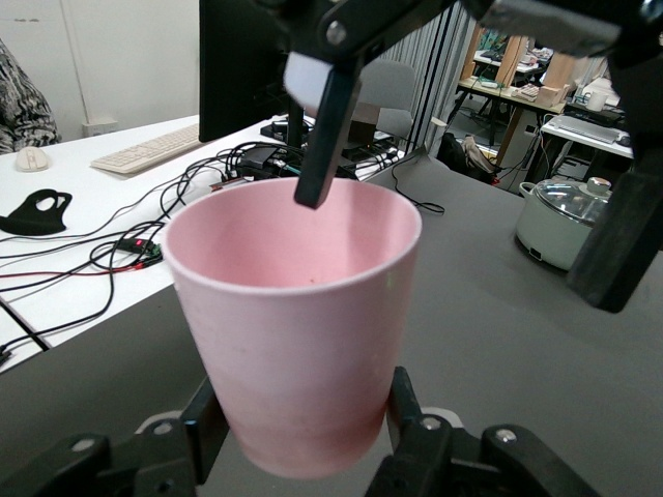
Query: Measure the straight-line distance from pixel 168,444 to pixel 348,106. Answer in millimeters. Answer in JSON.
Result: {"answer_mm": 108}
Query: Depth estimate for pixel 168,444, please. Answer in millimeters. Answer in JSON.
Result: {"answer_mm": 106}
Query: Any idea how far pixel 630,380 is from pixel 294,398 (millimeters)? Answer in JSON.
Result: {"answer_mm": 789}
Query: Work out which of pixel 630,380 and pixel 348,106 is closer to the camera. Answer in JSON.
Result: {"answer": "pixel 348,106"}
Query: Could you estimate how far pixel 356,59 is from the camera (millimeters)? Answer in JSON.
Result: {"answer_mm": 115}
